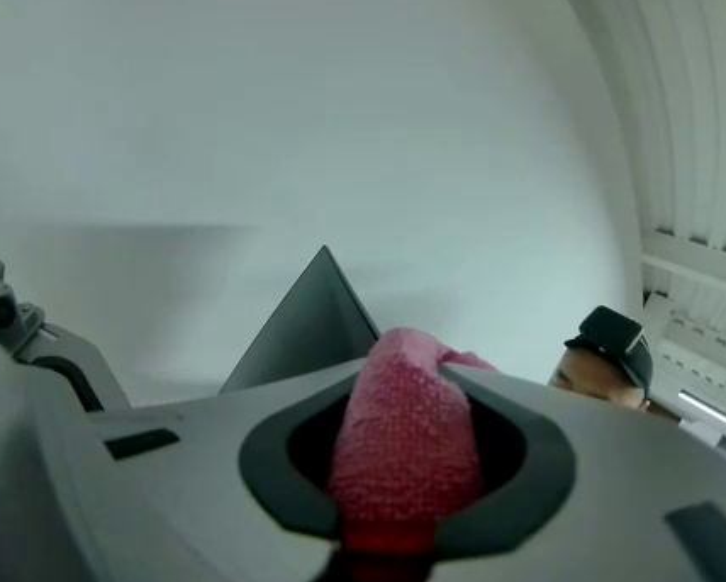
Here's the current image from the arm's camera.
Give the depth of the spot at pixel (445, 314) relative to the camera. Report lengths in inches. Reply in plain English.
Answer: The spot at pixel (445, 314) sits 27.7 inches from the camera.
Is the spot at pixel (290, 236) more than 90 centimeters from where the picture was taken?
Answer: No.
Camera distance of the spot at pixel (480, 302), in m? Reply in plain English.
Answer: Looking through the camera, the spot at pixel (480, 302) is about 0.730 meters away.
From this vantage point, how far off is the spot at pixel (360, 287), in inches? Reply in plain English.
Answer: The spot at pixel (360, 287) appears at a camera distance of 22.9 inches.
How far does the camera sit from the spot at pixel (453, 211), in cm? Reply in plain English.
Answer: The depth of the spot at pixel (453, 211) is 56.1 centimeters.
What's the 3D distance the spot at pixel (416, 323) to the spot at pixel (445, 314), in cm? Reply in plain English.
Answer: The Euclidean distance from the spot at pixel (416, 323) to the spot at pixel (445, 314) measures 9.4 centimeters.
